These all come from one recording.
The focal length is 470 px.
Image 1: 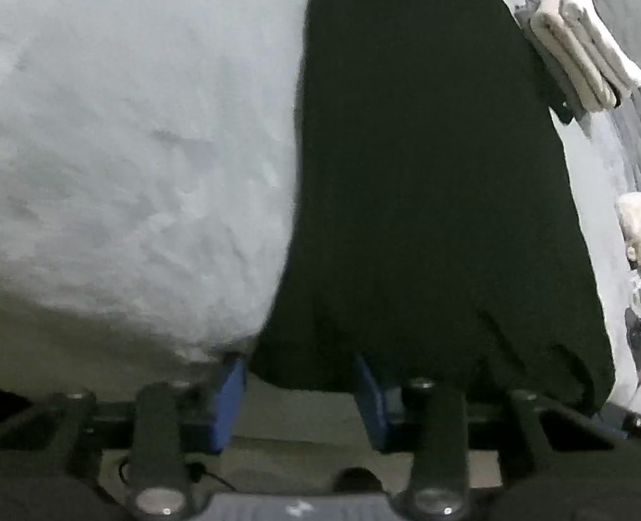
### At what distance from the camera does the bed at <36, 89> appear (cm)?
Depth: 10.7 cm.

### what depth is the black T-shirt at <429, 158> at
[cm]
I'd estimate 24.1 cm.

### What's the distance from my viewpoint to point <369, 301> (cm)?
It's roughly 18.0 cm from the lens.

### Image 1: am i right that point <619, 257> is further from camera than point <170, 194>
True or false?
True.

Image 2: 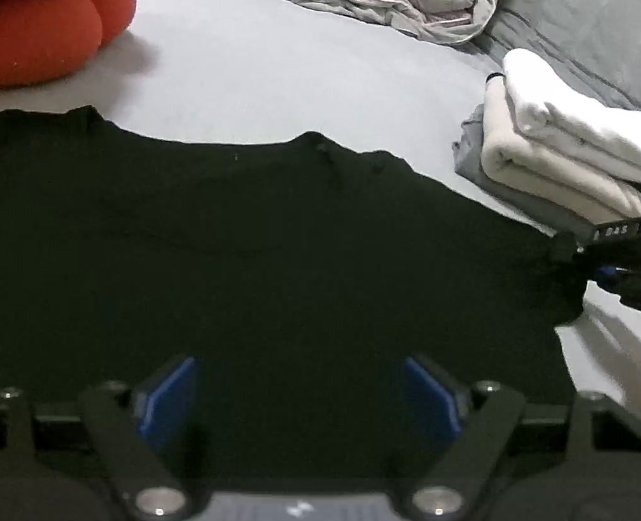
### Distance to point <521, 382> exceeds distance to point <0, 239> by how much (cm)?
Approximately 5.2 cm.

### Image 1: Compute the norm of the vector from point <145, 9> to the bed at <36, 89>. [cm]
Best guess: 5.6 cm.

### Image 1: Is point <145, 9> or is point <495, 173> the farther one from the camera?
Farther: point <495, 173>

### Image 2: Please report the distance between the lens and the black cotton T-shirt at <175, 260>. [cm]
24.4 cm or so.

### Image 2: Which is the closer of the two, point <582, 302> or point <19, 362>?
Point <19, 362> sits closer.

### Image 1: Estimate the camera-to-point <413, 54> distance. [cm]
27.3 cm from the camera.

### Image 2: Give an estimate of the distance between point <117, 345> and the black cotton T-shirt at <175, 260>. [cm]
About 6.4 cm apart.

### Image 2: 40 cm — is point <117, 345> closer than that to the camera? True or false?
True.

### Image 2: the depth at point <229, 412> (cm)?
It's 19.2 cm away.

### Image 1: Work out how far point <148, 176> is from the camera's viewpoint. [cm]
I'd estimate 12.8 cm.

